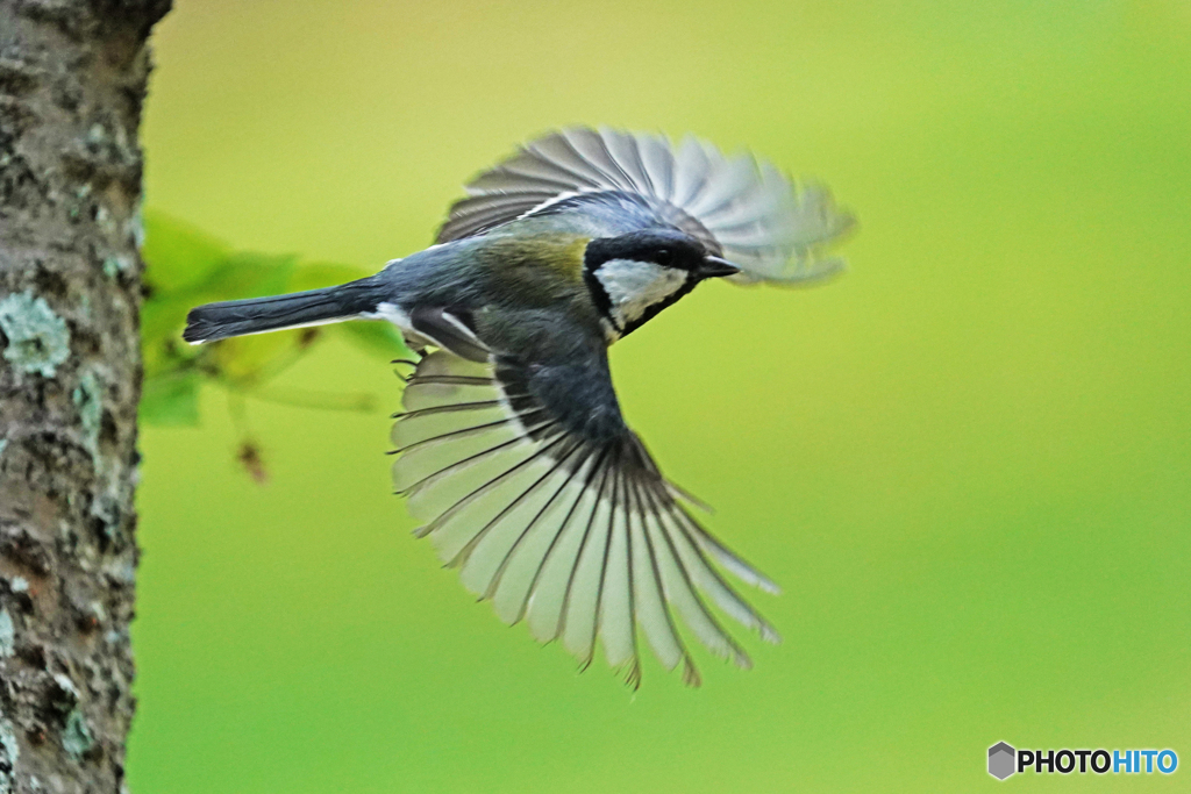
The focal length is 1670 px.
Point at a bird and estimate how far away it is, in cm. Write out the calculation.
Position in the image: (550, 380)
Edge pixels: (546, 642), (589, 128)
Apparent size = √((589 − 546)² + (642 − 128)²) = 516 px
Physical size ≈ 13.0 cm
Depth = focal length × physical size ÷ apparent size = 1670 × 13.0 ÷ 516 = 42.1 cm
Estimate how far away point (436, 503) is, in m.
0.395
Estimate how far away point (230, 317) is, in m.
0.419
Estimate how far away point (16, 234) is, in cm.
40.2
